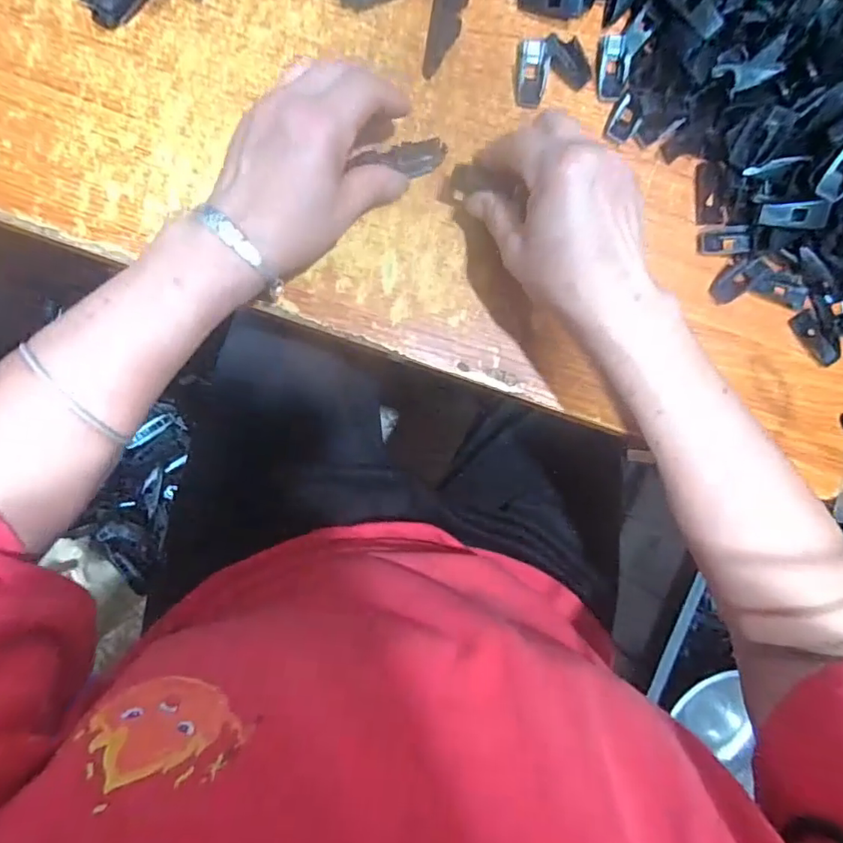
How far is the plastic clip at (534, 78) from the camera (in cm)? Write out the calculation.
Endpoints: (536, 39), (529, 108)
Physical size ≈ 4.8 cm
Apparent size = sqrt((536 - 529)^2 + (108 - 39)^2) = 69 px
Focal length ≈ 540 px
Distance from the camera = focal length * physical size / apparent size = 540 * 4.8 / 69 = 37.6 cm
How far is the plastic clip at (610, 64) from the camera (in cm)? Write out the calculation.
Endpoints: (610, 34), (610, 102)
Physical size ≈ 4.7 cm
Apparent size = 102 - 34 = 68 px
Distance from the camera = focal length * physical size / apparent size = 540 * 4.7 / 68 = 37.3 cm
